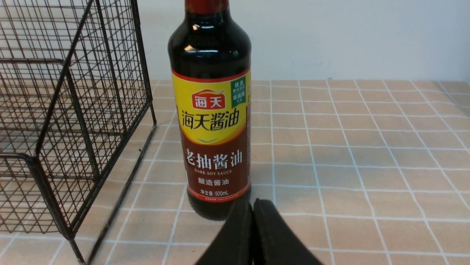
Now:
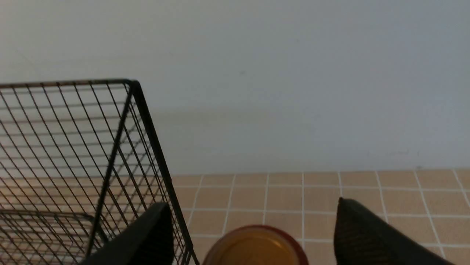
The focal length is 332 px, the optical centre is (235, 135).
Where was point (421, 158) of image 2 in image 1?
[332, 70]
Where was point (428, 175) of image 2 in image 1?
[336, 82]
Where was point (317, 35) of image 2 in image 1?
out of view
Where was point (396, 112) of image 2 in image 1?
[312, 24]
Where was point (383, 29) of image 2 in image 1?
out of view
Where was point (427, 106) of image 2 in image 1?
[334, 19]
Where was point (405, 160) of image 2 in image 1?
[319, 71]
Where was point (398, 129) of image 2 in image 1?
[314, 40]
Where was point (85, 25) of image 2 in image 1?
out of view
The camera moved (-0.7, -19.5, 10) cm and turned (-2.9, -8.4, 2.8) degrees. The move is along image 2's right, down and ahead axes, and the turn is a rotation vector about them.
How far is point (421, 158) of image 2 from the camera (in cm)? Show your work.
Same point in image 1: (332, 70)
Lens distortion: small
Corrected for the turn = (332, 70) rotated by (2.9, 8.4, -2.8) degrees = (385, 42)
Shift in y = 42 − 158 = -116 px
Pixels from centre = 42 − 135 = -93 px
Depth = (focal length × move down − pixels from centre × move ahead) ÷ shift = (332 × (-19.5) − (-93) × 10) ÷ (-116) = (-6474 − (-930)) ÷ (-116) = -5544 ÷ (-116) = 47.8 cm
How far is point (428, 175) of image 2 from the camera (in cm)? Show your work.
Same point in image 1: (336, 82)
Lens distortion: small
Corrected for the turn = (336, 82) rotated by (2.9, 8.4, -2.8) degrees = (390, 55)
Shift in y = 55 − 175 = -120 px
Pixels from centre = 55 − 135 = -80 px
Depth = (focal length × move down − pixels from centre × move ahead) ÷ shift = (332 × (-19.5) − (-80) × 10) ÷ (-120) = (-6474 − (-800)) ÷ (-120) = -5674 ÷ (-120) = 47.3 cm
